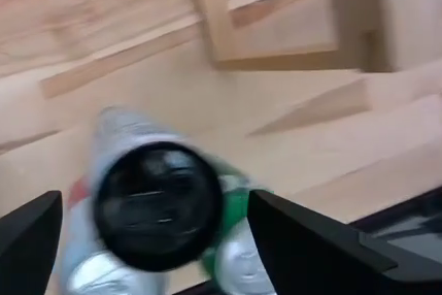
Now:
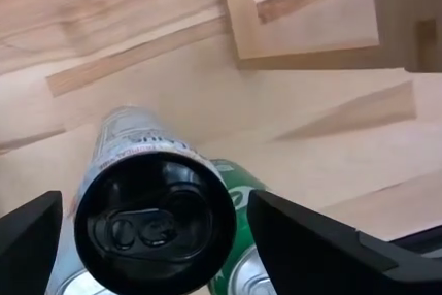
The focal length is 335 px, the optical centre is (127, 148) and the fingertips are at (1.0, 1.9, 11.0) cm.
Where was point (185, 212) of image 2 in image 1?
[186, 193]
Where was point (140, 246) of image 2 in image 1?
[147, 223]
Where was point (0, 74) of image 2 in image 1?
out of view
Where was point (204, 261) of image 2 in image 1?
[202, 236]
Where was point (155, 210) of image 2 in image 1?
[159, 192]
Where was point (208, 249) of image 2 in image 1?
[204, 225]
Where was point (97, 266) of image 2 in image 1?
[110, 243]
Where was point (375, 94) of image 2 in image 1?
[336, 90]
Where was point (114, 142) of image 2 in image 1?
[119, 136]
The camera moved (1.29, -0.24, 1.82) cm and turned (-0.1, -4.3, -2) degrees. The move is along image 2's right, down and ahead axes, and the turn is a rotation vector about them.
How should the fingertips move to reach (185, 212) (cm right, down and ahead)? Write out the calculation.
Match in image 1: (186, 193)
Lens distortion: small
With the camera's turn undone = (186, 193) rotated by (0.1, 4.3, 2) degrees = (211, 196)
Parallax in x = 211 - 185 = 26 px
Pixels from centre = 211 - 127 = 84 px
Depth = (focal length * move right - pixels from centre * move ahead) / parallax = (335 * 1.29 - 84 * 1.82) / 26 = (432.15 - 152.88) / 26 = 279.27 / 26 = 10.7 cm
Right of the camera = (x - centre x) * depth / focal length = (185 - 127) * 10.7 / 335 = 1.9 cm
Down from the camera = (y - centre y) * depth / focal length = (212 - 148) * 10.7 / 335 = 2.0 cm
Offset = (right, down, depth) - fingertips = (1.9, 2.0, 10.7) - (1.0, 1.9, 11.0) = (0.9, 0.1, -0.3) cm
Between the fingers? yes
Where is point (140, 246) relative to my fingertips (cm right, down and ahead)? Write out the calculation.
Match in image 1: (147, 223)
Lens distortion: small
With the camera's turn undone = (147, 223) rotated by (0.1, 4.3, 2) degrees = (170, 224)
Parallax in x = 170 - 140 = 30 px
Pixels from centre = 170 - 127 = 43 px
Depth = (focal length * move right - pixels from centre * move ahead) / parallax = (335 * 1.29 - 43 * 1.82) / 30 = (432.15 - 78.26) / 30 = 353.89 / 30 = 11.8 cm
Right of the camera = (x - centre x) * depth / focal length = (140 - 127) * 11.8 / 335 = 0.5 cm
Down from the camera = (y - centre y) * depth / focal length = (246 - 148) * 11.8 / 335 = 3.5 cm
Offset = (right, down, depth) - fingertips = (0.5, 3.5, 11.8) - (1.0, 1.9, 11.0) = (-0.5, 1.6, 0.8) cm
Between the fingers? maybe
